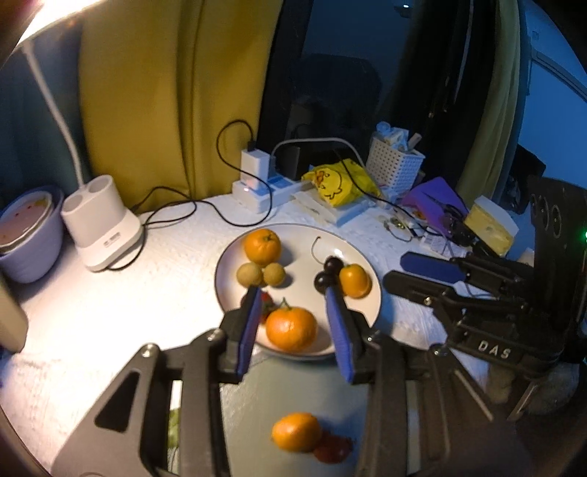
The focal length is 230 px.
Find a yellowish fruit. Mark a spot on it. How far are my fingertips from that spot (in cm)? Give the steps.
Where the fingertips would meet: pixel (291, 295), depth ≈ 13.1 cm
Yellowish fruit: pixel (274, 274), depth ≈ 22.8 cm
Forward = object depth − fingertip depth = 22.8 − 13.1 = 9.7 cm
Right of the fingertips ≈ -1.8 cm
Down from the fingertips ≈ 0.3 cm
Straight-line distance = √(forward² + right² + down²) = √(9.7² + (-1.8)² + 0.3²) = 9.9 cm
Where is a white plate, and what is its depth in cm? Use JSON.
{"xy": [298, 290], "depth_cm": 24.2}
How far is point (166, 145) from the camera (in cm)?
25.3
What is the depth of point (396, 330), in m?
0.22
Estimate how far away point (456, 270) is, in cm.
14.5
